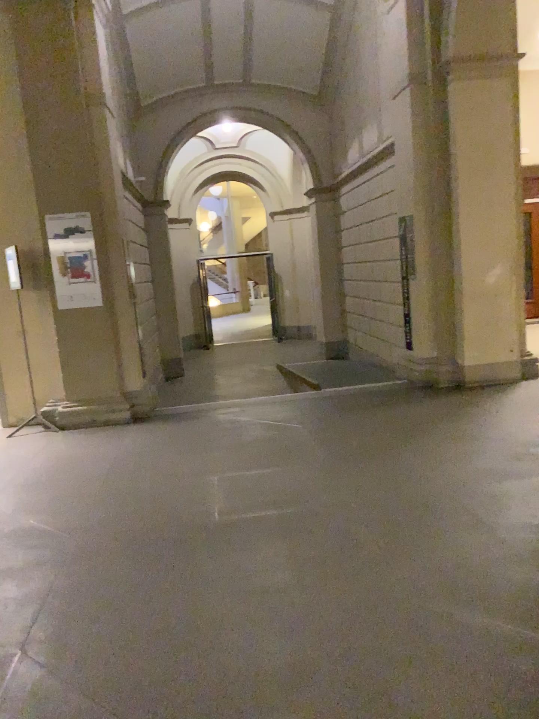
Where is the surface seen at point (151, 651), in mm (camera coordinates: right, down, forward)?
(-447, 1150, 2285)

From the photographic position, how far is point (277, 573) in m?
2.78

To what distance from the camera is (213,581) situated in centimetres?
275

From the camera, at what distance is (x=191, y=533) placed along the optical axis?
326 cm

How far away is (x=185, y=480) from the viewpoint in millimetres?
4098

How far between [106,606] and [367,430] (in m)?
2.79

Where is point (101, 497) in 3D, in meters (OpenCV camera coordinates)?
(-1.10, 0.95, 3.91)

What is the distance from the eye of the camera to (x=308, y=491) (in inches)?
146

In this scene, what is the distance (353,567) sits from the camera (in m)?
2.76

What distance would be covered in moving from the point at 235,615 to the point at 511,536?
55.2 inches

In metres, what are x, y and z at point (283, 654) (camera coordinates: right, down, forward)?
(0.06, 1.12, 2.20)

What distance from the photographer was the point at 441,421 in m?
4.97

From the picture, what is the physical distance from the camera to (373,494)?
3586 mm

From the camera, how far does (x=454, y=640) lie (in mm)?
2189

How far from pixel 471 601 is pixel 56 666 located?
1643 mm

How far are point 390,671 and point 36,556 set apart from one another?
1.98 metres
